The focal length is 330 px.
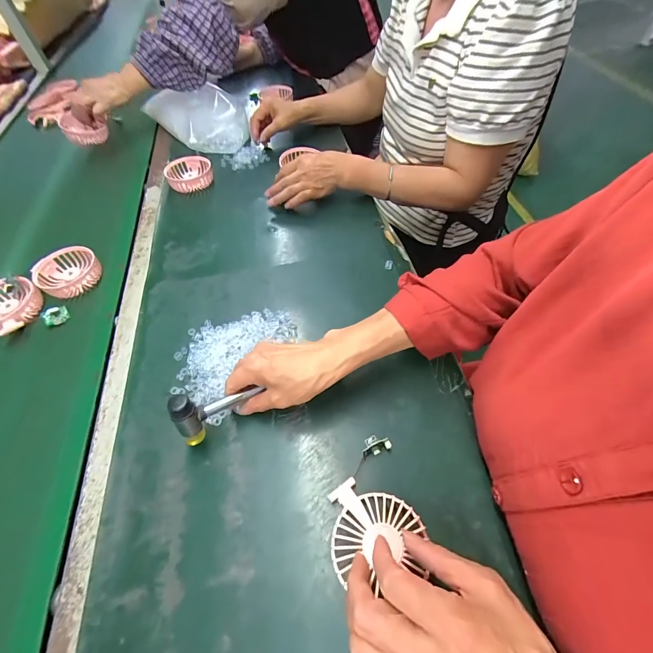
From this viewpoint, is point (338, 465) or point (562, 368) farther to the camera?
point (338, 465)

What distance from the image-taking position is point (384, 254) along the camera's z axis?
20.39 inches

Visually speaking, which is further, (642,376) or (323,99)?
(323,99)

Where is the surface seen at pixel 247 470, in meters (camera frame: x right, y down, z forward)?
(-0.084, 0.152, 0.347)

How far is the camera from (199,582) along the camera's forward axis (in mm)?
294

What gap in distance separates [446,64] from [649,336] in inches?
20.21

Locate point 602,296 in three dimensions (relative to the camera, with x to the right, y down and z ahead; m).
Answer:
(0.195, -0.021, 0.233)

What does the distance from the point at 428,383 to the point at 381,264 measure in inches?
7.94

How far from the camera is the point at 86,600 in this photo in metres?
0.288

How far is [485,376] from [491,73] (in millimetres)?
402

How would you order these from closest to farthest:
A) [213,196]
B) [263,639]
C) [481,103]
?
[263,639] < [481,103] < [213,196]

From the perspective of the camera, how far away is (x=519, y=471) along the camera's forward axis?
265mm

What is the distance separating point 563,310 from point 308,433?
269mm

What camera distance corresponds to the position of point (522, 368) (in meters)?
0.289

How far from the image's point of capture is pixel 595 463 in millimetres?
208

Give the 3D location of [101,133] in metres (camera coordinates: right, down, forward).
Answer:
(-0.479, -0.410, 0.702)

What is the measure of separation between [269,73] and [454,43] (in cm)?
68.4

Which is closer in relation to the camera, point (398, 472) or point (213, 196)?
point (398, 472)

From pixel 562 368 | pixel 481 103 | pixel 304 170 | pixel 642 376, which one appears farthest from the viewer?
pixel 304 170

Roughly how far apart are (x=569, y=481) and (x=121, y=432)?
42.8 cm

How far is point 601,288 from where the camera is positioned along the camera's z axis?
0.771 ft

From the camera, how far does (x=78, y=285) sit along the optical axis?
50.3cm

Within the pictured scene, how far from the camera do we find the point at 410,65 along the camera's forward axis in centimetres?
58.0
